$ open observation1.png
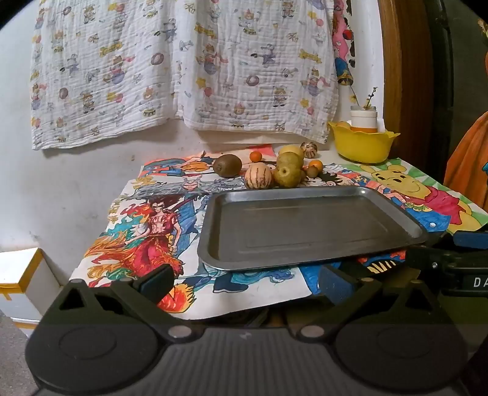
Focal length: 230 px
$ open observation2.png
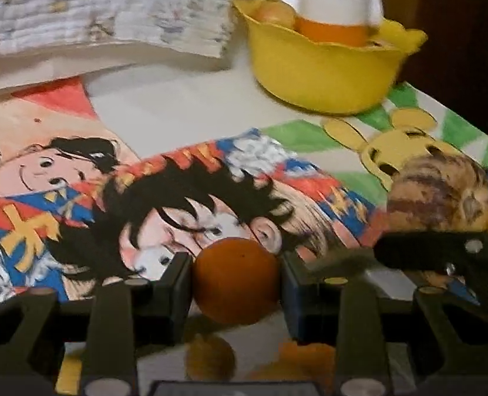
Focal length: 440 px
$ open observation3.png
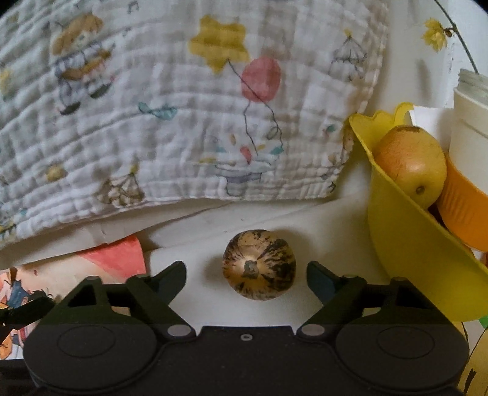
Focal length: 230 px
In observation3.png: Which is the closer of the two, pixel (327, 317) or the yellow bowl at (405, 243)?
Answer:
Pixel (327, 317) is nearer.
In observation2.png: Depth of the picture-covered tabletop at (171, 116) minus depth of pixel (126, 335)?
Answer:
36.4cm.
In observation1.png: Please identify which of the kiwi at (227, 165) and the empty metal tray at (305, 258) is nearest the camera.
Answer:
Should be the empty metal tray.
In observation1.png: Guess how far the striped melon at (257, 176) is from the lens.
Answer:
Looks like 39.2cm.
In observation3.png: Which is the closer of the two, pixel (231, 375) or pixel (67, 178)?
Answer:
Pixel (231, 375), it seems.
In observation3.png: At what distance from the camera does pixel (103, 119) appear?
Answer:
The depth is 10.0cm.
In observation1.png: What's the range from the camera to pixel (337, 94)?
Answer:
It's roughly 59.6cm from the lens.
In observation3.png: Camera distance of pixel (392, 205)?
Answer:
11.2cm, roughly.
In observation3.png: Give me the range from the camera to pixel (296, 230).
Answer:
About 20.4cm.
